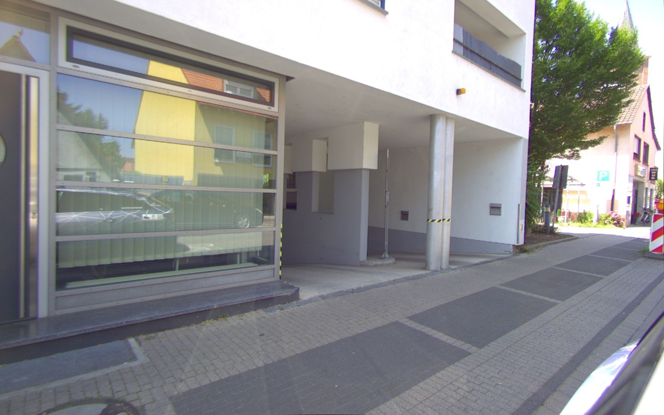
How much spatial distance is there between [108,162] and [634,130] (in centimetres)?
2420

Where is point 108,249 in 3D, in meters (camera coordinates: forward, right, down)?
(3.82, -2.43, 0.49)

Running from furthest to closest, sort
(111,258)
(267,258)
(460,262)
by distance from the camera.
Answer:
(267,258)
(460,262)
(111,258)

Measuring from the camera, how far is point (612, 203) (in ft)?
62.8

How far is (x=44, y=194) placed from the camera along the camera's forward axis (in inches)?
128

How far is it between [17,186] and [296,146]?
23.1 ft

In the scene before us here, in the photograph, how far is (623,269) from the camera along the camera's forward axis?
7348 mm

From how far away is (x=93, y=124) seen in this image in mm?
3639

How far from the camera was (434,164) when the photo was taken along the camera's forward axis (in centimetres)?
676

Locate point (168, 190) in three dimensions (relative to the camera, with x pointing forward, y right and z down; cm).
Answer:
(420, -194, -16)

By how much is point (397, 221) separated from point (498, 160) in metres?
3.86

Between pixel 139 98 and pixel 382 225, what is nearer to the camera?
pixel 139 98

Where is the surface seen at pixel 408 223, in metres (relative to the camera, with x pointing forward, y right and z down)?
(11.67, 2.75, 0.65)

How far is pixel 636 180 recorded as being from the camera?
19.3 m

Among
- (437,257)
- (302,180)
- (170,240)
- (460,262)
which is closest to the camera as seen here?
(170,240)

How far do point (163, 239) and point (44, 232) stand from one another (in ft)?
3.81

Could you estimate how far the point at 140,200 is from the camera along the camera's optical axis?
398cm

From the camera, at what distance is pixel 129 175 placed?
3833 mm

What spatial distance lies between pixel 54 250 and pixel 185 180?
1.50 meters

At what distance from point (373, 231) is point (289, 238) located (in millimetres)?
3938

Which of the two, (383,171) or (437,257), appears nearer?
(437,257)

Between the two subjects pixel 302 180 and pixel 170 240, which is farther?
pixel 302 180

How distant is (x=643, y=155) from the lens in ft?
68.3
